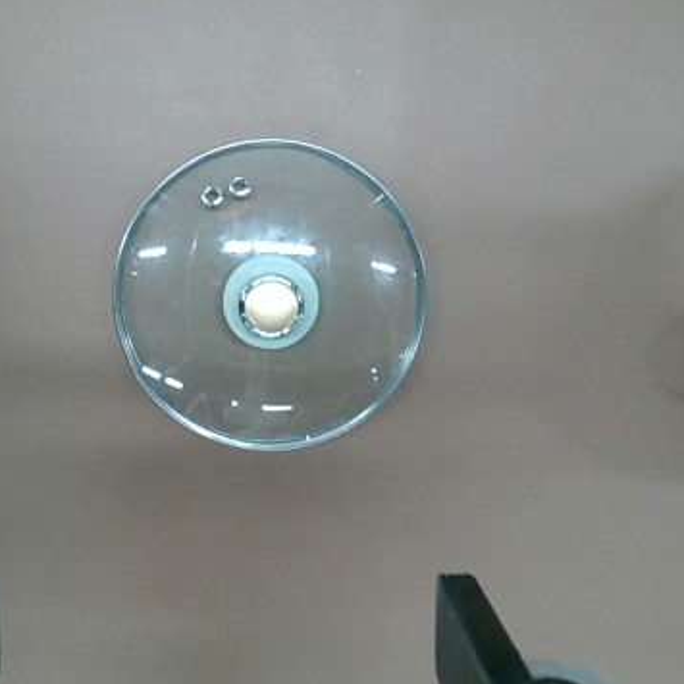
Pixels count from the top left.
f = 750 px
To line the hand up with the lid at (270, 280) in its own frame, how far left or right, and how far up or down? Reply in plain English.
The gripper should go 0.5 in right and 1.9 in up.

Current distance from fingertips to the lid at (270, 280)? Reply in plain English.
Distance is 15.9 in.

